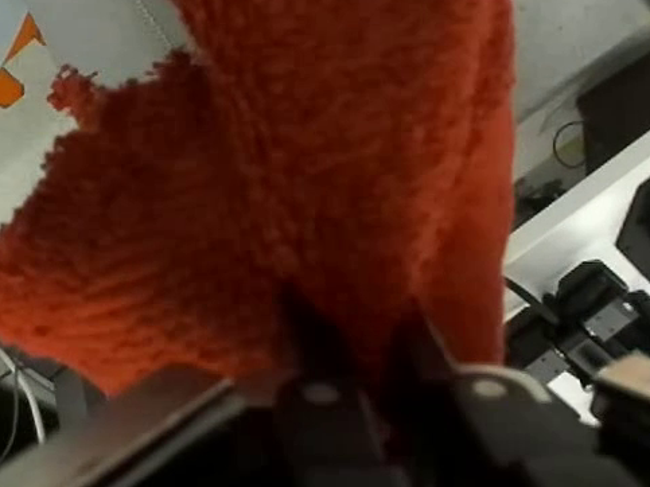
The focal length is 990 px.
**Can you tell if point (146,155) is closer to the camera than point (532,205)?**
Yes.

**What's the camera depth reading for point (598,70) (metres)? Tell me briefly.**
Depth: 1.52 m.

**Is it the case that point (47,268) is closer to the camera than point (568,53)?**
Yes.

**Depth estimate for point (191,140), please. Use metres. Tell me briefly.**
0.17 m.

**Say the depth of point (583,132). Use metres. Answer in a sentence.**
Its depth is about 1.54 m.

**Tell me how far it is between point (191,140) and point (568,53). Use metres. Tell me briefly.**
1.39 m

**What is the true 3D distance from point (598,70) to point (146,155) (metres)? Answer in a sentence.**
They're about 1.44 m apart.

